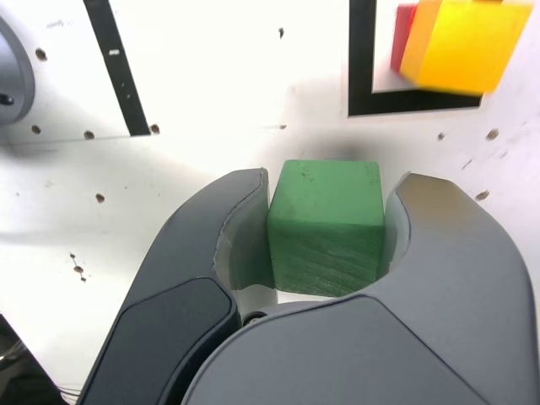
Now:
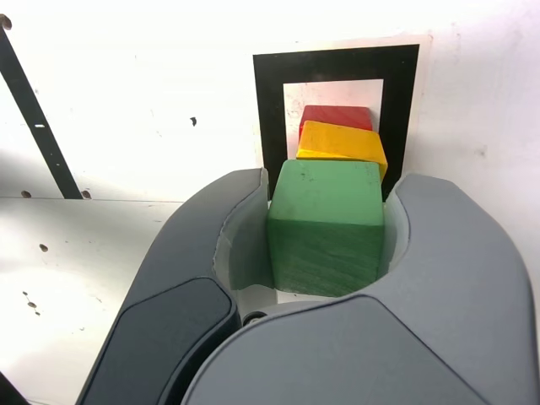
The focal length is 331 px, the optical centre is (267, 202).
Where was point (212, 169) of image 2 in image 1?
[294, 87]
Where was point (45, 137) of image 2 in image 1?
[118, 66]
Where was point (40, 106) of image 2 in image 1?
[118, 29]
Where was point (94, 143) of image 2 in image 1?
[171, 68]
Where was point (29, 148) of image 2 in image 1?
[100, 80]
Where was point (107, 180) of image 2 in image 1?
[180, 111]
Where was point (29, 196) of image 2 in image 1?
[91, 137]
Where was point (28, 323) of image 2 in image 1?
[73, 292]
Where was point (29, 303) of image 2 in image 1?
[75, 267]
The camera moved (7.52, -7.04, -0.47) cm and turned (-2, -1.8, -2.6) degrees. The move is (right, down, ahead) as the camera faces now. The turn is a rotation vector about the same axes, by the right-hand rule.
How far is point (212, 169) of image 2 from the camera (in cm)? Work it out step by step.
In image 1: (294, 87)
Lens distortion: small
Without the rotation = (294, 87) rotated by (2, 1.8, 2.6) degrees = (310, 75)
Parallax in x = 310 − 212 = 98 px
Pixels from centre = 310 − 267 = 43 px
Depth = (focal length × move right − pixels from centre × move ahead) ÷ parallax = (331 × 7.52 − 43 × (-0.47)) ÷ 98 = (2489.12 − (-20.21)) ÷ 98 = 2509.33 ÷ 98 = 25.6 cm
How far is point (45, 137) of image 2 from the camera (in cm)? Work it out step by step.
In image 1: (118, 66)
Lens distortion: small
Without the rotation = (118, 66) rotated by (2, 1.8, 2.6) degrees = (135, 48)
Parallax in x = 135 − 45 = 90 px
Pixels from centre = 135 − 267 = -132 px
Depth = (focal length × move right − pixels from centre × move ahead) ÷ parallax = (331 × 7.52 − (-132) × (-0.47)) ÷ 90 = (2489.12 − 62.04) ÷ 90 = 2427.08 ÷ 90 = 27.0 cm
